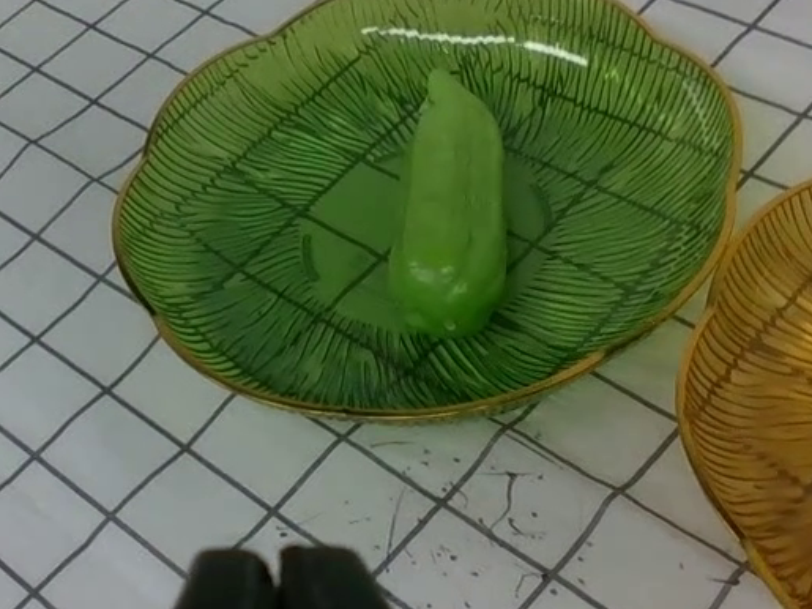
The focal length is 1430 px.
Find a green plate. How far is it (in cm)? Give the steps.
Pixel: (257, 209)
Opposite edges: (117, 201), (733, 201)
Span in pixels = 733 − 117 = 616 px
Actual span ≈ 24.7 cm
Depth = focal length × actual span ÷ span in pixels = 1430 × 24.7 ÷ 616 = 57.3 cm
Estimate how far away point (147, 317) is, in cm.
60.7
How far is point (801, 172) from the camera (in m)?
0.584
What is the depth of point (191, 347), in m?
0.555
